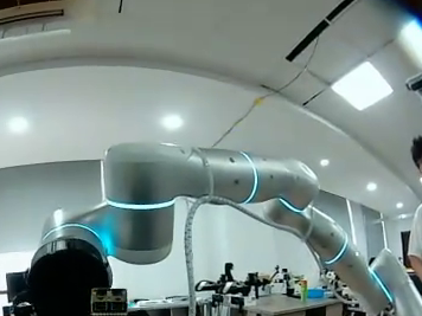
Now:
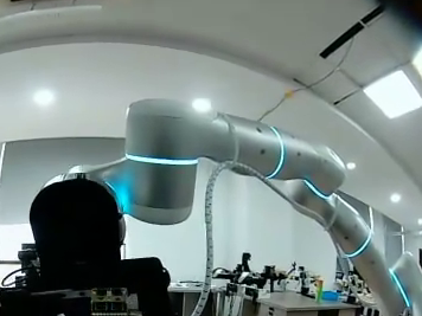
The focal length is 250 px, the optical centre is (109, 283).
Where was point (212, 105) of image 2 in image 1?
[184, 122]
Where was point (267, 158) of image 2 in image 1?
[241, 186]
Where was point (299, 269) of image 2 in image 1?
[282, 271]
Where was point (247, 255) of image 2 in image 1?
[229, 264]
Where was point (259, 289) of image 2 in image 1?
[244, 297]
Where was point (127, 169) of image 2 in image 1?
[108, 214]
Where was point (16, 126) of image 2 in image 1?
out of view
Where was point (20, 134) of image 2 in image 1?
out of view
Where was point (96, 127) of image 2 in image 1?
[71, 151]
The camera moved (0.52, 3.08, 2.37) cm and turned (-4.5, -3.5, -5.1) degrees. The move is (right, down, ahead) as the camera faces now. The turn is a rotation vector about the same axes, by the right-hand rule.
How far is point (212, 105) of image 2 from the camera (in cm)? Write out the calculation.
Match in image 1: (184, 122)
Lens distortion: too large to triangulate
Depth ≈ 180.0 cm
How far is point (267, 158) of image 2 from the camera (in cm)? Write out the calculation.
Match in image 1: (241, 186)
Lens distortion: too large to triangulate
Depth ≈ 28.7 cm
